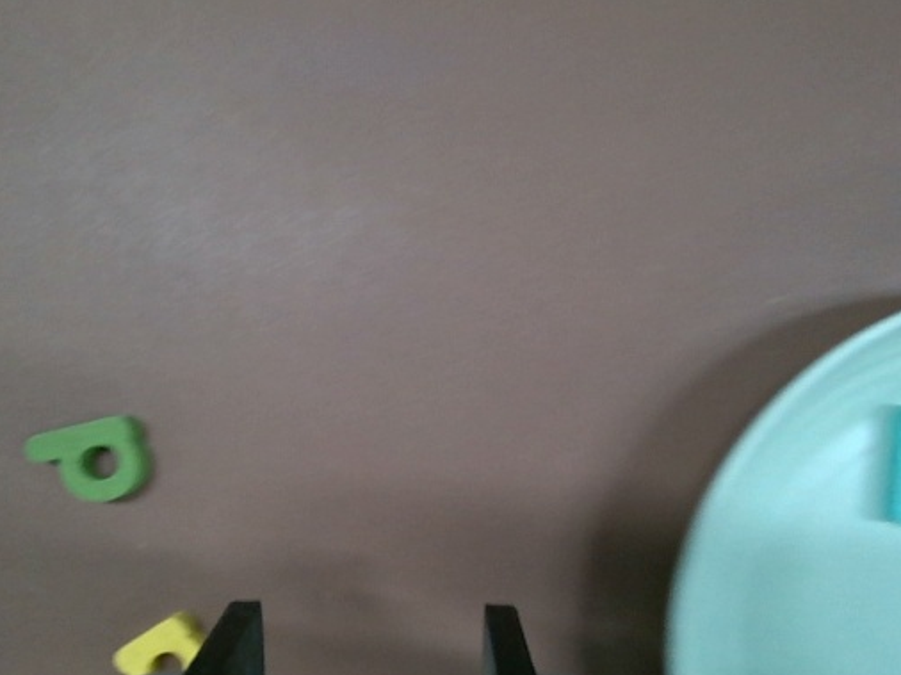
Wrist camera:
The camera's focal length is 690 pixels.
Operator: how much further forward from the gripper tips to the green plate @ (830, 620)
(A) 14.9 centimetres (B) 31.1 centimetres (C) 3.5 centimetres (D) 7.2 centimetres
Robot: (C)
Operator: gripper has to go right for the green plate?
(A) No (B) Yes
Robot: (B)
